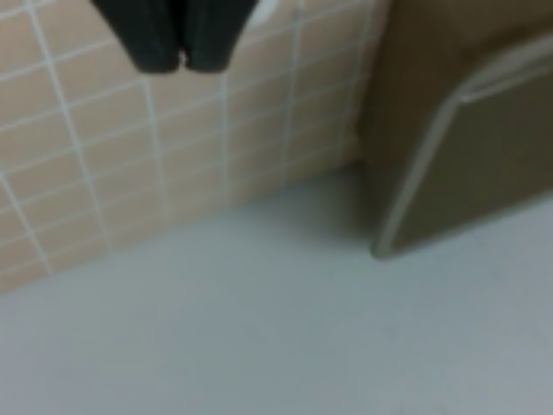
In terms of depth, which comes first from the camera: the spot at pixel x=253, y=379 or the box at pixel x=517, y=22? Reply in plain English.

The box at pixel x=517, y=22 is nearer.

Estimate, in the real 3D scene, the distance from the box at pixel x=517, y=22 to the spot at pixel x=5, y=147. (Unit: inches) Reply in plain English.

About 11.2 inches apart.

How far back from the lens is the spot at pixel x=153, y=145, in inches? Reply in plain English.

Approximately 19.5 inches.

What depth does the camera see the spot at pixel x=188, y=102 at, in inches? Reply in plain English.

The depth is 18.6 inches.

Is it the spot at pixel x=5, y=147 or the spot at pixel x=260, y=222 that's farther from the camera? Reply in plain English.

the spot at pixel x=260, y=222

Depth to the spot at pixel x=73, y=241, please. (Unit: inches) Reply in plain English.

Estimated at 21.8 inches.

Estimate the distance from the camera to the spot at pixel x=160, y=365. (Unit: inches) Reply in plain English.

Roughly 22.1 inches from the viewpoint.

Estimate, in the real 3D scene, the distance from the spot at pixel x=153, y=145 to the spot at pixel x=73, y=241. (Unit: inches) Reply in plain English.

Around 4.3 inches.

